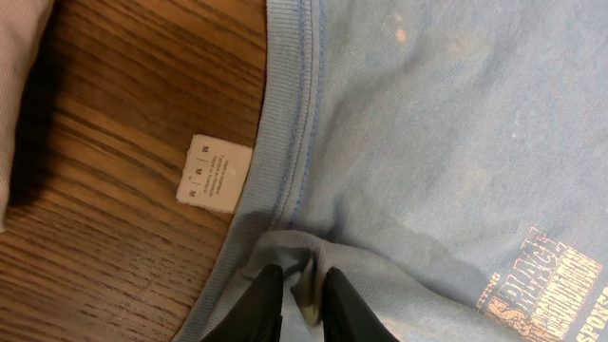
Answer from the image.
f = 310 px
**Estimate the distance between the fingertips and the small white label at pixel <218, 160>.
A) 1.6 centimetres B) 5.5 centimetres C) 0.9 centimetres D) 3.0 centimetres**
B

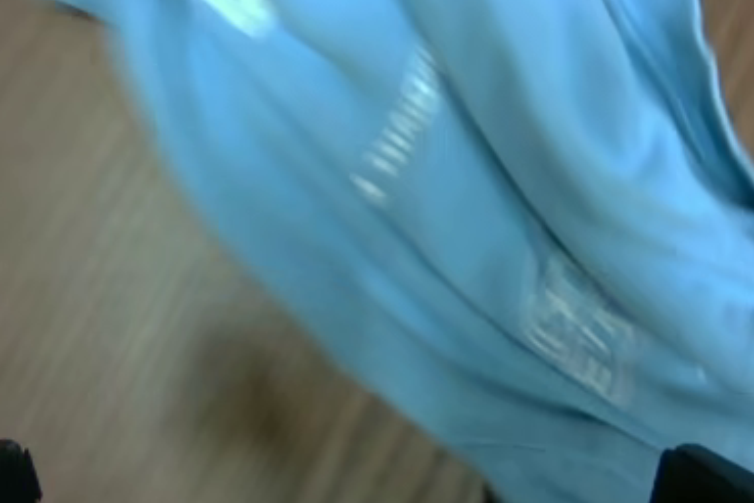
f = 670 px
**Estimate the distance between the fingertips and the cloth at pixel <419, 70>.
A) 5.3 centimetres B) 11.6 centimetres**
B

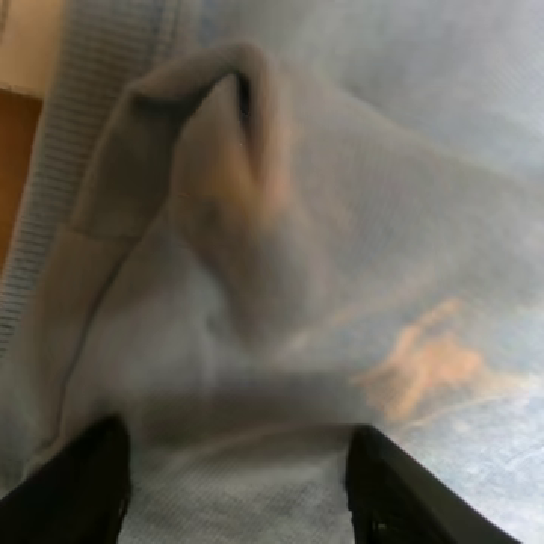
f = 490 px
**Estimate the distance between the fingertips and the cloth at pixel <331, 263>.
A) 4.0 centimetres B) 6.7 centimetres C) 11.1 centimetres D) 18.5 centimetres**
A

